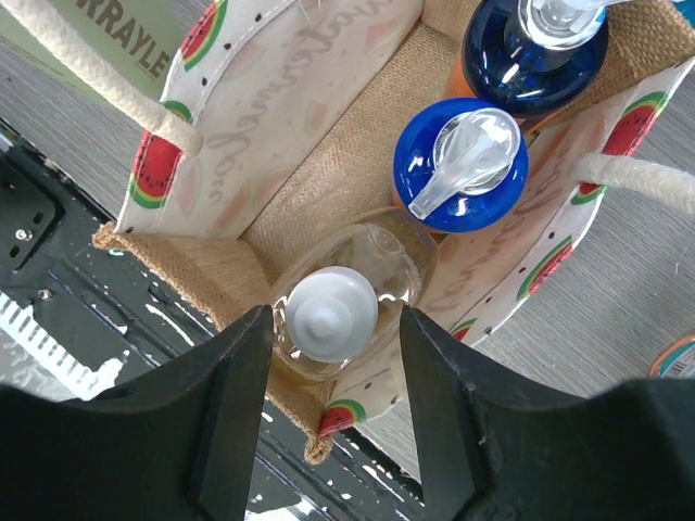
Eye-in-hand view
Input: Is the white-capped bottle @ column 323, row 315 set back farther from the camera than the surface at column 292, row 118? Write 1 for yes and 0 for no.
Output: 0
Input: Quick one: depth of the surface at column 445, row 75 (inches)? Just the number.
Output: 11.8
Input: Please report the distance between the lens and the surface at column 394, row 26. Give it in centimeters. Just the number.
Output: 26.4
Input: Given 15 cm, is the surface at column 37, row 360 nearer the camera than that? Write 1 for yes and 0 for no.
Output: 0
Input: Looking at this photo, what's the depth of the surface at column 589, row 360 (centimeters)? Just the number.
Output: 30.2
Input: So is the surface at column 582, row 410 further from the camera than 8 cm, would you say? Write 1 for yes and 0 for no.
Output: 0
